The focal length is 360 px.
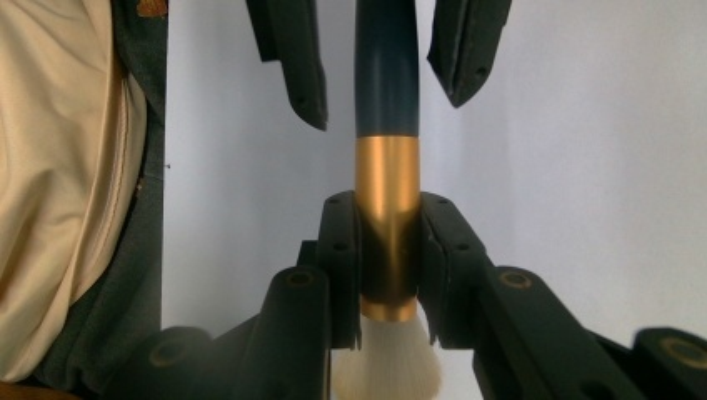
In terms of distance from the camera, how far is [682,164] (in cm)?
15.2

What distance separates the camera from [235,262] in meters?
0.171

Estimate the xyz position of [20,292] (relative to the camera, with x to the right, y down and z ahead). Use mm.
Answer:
(-190, 54, 207)

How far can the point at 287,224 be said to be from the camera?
168 mm

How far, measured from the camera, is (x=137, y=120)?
25.1 centimetres

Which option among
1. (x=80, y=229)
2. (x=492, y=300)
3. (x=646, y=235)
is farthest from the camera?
(x=80, y=229)

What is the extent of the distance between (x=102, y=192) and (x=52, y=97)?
2.55 inches

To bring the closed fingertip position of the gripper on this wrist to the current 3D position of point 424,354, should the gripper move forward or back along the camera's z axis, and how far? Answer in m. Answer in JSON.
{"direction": "back", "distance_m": 0.034}

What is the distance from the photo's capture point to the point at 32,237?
20.8 cm

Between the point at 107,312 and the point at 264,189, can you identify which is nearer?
the point at 264,189

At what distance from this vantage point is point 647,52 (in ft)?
0.505

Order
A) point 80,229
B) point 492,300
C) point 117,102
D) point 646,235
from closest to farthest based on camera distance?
point 492,300, point 646,235, point 80,229, point 117,102

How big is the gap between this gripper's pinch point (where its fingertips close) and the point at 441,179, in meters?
0.060

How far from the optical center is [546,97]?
0.518 feet

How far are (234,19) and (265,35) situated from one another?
0.100 metres

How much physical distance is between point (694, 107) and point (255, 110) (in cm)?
19.1

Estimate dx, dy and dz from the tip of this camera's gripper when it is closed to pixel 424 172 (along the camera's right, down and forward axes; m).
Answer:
(0.023, -0.019, 0.050)

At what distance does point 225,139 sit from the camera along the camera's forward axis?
172 mm

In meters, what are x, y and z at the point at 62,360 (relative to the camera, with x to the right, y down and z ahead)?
(-0.193, 0.107, 0.239)

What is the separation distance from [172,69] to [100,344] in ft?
0.622

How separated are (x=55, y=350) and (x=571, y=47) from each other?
0.342m

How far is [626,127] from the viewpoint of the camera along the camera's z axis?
0.154m

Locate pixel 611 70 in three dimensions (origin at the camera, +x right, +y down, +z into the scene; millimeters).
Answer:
(112, -56, 155)

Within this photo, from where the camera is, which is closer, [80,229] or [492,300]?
[492,300]

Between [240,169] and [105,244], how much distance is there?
0.125 meters

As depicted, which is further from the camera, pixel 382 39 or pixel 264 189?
pixel 264 189

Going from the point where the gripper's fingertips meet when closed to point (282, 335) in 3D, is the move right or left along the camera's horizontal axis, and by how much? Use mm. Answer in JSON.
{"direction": "left", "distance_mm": 19}
